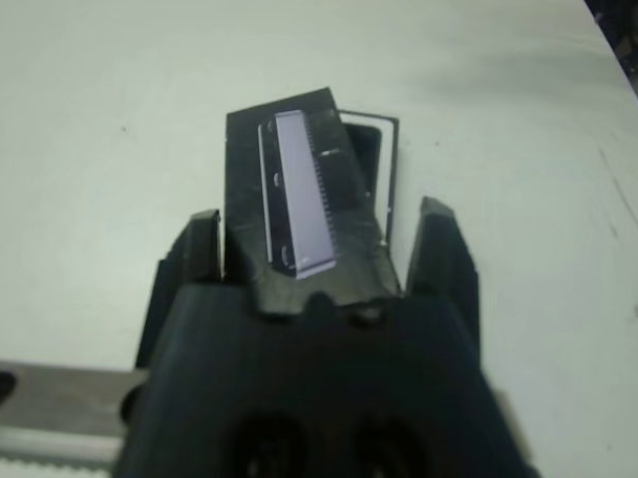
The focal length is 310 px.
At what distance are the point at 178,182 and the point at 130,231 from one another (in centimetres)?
4.2

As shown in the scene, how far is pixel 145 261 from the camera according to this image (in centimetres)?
16.2

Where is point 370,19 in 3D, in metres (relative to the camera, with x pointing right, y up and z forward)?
(0.052, 0.222, 0.315)

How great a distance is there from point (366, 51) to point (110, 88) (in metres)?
0.22

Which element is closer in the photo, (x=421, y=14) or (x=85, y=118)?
(x=85, y=118)

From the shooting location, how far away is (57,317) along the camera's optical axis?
0.14 meters

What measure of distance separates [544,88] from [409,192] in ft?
0.58

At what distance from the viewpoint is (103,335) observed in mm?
141

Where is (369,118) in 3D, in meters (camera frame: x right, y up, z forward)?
(0.032, 0.077, 0.199)

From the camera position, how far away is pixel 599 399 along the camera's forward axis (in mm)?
150

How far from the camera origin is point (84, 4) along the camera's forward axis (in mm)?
303

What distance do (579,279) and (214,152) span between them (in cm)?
23.2

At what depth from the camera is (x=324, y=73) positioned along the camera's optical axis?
261 millimetres

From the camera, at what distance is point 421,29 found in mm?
309

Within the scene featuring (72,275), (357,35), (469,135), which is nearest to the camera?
(72,275)

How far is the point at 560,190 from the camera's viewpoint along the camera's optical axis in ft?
0.70

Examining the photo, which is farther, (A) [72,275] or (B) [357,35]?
(B) [357,35]

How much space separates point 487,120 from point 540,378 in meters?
0.18

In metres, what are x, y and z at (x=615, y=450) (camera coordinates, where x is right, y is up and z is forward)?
(0.131, -0.094, 0.139)

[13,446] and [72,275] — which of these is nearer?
[13,446]

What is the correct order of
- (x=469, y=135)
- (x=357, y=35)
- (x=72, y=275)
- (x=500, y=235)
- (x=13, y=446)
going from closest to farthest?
(x=13, y=446), (x=72, y=275), (x=500, y=235), (x=469, y=135), (x=357, y=35)

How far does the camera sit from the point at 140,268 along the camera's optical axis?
0.525 feet

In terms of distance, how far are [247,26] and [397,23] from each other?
0.489 ft
